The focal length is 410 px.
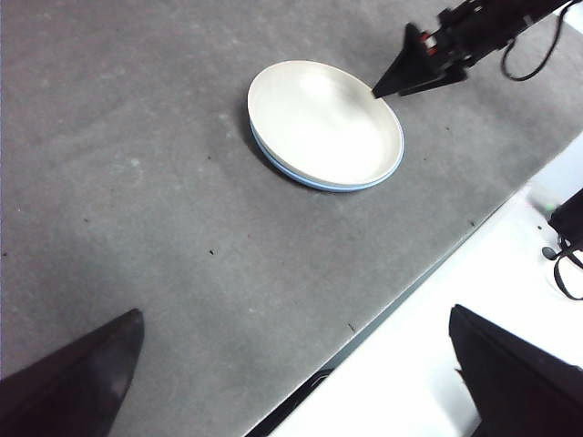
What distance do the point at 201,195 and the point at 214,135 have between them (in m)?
0.090

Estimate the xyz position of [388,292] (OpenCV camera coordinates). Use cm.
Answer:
(9.6, 7.9, 44.0)

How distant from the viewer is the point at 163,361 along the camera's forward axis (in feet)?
1.167

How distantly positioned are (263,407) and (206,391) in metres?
0.050

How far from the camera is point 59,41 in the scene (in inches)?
20.63

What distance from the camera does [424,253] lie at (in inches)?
18.79

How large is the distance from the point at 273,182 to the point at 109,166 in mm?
177

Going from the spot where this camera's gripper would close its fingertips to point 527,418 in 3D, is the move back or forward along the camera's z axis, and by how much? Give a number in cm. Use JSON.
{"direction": "back", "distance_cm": 3.7}

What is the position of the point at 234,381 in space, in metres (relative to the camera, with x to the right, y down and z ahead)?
(-0.055, 0.141, 0.360)

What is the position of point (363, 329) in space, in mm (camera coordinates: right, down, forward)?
(64, 110, 412)

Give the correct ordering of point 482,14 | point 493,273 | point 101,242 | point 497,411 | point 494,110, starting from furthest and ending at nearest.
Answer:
point 494,110 → point 493,273 → point 482,14 → point 101,242 → point 497,411

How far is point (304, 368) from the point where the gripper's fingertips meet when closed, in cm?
27.8

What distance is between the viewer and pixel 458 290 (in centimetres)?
45.6

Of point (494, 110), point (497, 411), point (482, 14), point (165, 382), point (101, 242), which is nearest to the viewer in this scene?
point (497, 411)

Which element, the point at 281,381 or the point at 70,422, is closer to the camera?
the point at 70,422

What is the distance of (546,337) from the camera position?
448 millimetres

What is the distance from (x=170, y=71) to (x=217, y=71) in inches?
2.36

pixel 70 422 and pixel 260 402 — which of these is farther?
pixel 260 402

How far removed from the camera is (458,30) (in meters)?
0.452

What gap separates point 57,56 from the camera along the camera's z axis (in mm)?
510

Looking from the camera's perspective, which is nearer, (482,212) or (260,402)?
(260,402)

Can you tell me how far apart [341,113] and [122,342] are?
0.490 meters

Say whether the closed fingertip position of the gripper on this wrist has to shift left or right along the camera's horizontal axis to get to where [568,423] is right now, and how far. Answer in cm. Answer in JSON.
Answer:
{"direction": "right", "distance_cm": 4.8}

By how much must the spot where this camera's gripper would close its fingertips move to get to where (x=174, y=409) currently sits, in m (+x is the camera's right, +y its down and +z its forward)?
(-0.102, 0.126, 0.216)

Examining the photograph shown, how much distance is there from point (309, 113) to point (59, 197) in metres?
0.304

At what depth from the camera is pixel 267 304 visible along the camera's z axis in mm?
402

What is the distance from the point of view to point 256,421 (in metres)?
0.347
